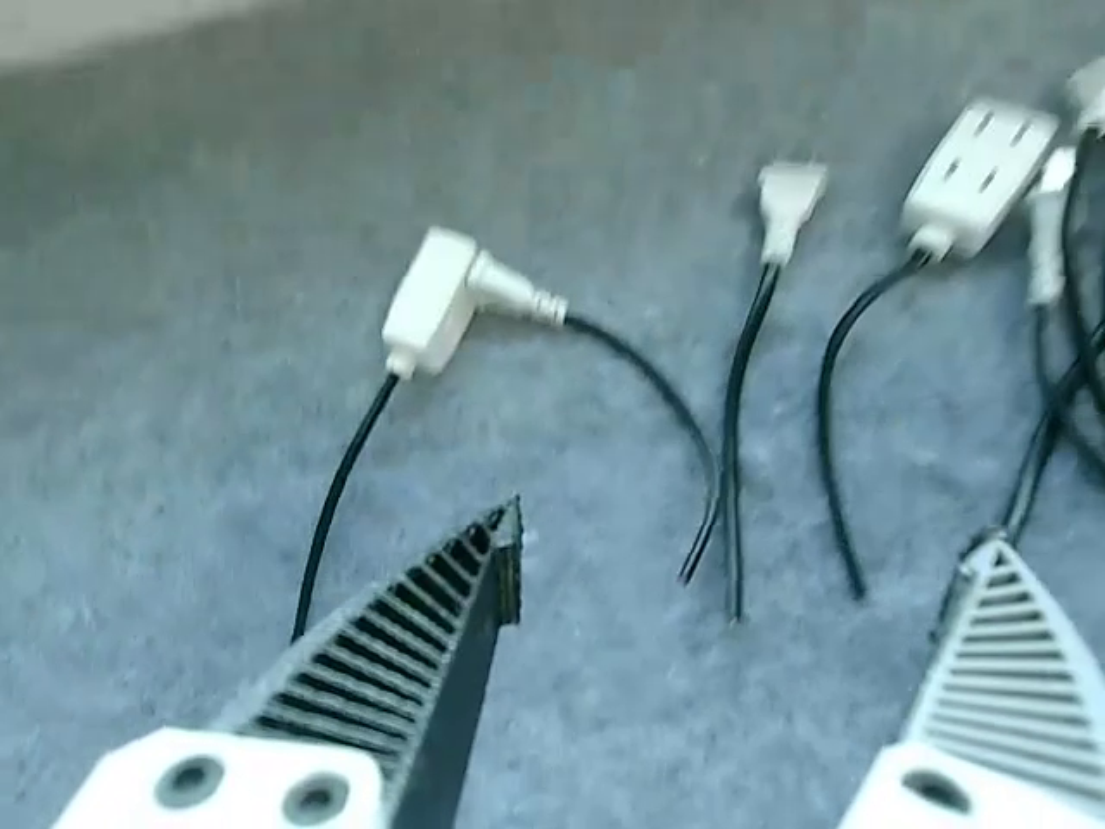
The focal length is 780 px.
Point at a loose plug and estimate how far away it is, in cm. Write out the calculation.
Position in the image: (789, 197)
Opposite edges: (793, 163), (793, 251)
Size in the image = 251 - 163 = 88 px
Real size ≈ 3.3 cm
Distance from the camera = focal length × real size / size in the image = 780 × 3.3 / 88 = 29.2 cm
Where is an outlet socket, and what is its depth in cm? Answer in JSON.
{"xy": [983, 164], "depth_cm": 24.9}
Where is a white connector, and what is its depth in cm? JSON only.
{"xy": [434, 303], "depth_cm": 27.8}
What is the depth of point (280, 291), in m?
0.33
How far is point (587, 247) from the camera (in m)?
0.30
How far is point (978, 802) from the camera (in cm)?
6.9
